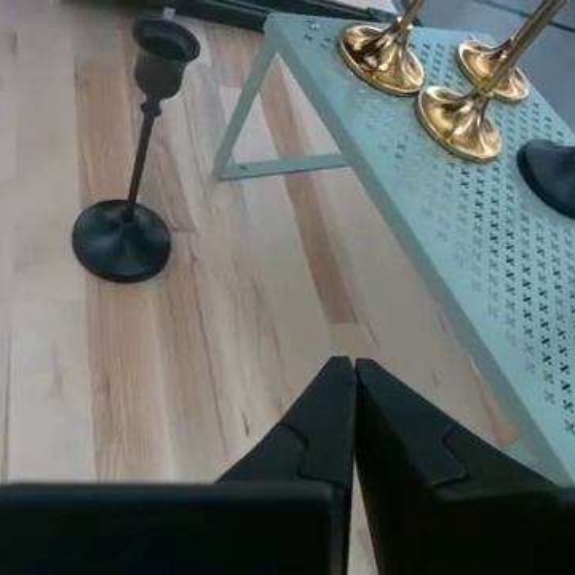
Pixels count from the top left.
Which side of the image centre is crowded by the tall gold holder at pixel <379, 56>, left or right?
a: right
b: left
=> a
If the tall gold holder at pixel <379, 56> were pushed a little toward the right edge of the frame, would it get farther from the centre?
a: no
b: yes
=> b
